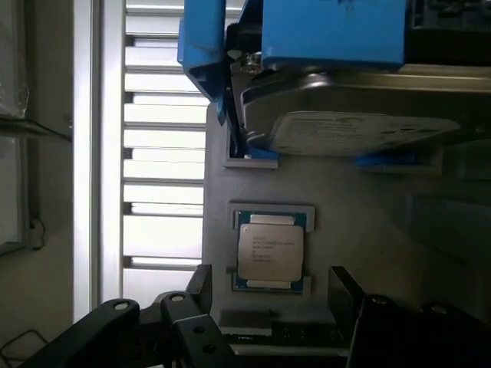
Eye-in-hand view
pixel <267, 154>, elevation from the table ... 0.017 metres.
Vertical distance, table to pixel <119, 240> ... 0.000 metres.
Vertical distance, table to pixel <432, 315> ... 0.119 metres.
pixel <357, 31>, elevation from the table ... 0.157 metres.
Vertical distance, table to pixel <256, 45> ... 0.152 metres.
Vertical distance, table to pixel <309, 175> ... 0.000 metres.
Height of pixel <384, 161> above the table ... 0.017 metres.
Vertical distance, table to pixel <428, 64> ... 0.149 metres.
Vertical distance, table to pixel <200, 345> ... 0.143 metres.
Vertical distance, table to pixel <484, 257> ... 0.067 metres.
